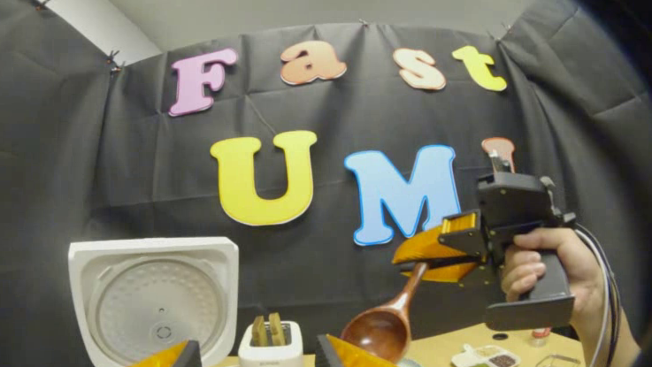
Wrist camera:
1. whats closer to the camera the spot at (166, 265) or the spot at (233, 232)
spot at (166, 265)
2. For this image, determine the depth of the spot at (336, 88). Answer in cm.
98.4
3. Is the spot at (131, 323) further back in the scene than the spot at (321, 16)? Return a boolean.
False
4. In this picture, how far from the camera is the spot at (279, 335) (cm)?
52.6
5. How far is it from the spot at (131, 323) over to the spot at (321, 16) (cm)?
270.1
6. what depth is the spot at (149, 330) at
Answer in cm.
28.9
